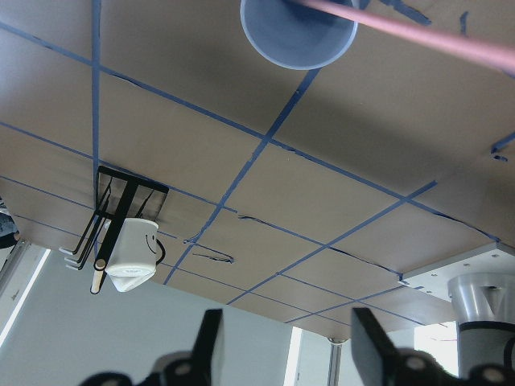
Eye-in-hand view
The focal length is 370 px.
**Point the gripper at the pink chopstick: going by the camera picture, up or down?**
up

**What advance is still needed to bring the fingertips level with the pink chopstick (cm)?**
9.1

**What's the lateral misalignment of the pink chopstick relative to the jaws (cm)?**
13.7 to the right

